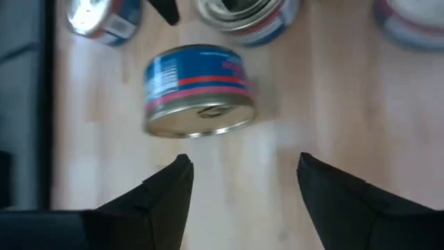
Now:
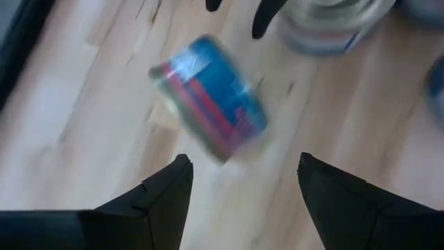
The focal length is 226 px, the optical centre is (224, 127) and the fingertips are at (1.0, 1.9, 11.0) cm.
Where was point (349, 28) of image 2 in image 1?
[275, 6]
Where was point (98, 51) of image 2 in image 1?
[96, 124]
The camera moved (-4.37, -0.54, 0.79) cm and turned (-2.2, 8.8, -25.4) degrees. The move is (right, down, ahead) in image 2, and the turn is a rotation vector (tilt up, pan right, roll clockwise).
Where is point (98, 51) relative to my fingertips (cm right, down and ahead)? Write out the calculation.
In image 1: (96, 124)
Lens distortion: small
Corrected for the turn = (96, 124) rotated by (2.2, -8.8, 25.4) degrees = (63, 46)
Parallax in x = 63 − 98 = -35 px
Pixels from centre = 63 − 224 = -161 px
Depth = (focal length × move right − pixels from centre × move ahead) ÷ parallax = (226 × (-4.37) − (-161) × 0.79) ÷ (-35) = (-987.62 − (-127.19)) ÷ (-35) = -860.43 ÷ (-35) = 24.6 cm
Right of the camera ≈ -13.9 cm
Down from the camera ≈ -8.4 cm
Offset = (right, down, depth) − fingertips = (-13.9, -8.4, 24.6) − (1.0, 1.9, 11.0) = (-14.9, -10.3, 13.6) cm
Between the fingers? no
